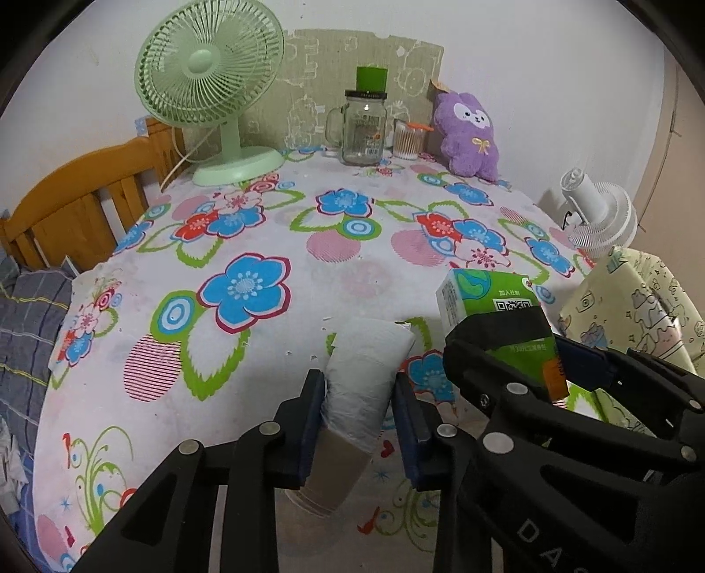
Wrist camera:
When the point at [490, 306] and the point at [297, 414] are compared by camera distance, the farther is the point at [490, 306].
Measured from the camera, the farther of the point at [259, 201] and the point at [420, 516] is the point at [259, 201].
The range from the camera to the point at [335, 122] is 48.5cm.
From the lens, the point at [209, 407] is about 14.8cm away.
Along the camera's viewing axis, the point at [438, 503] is 11.9cm out.
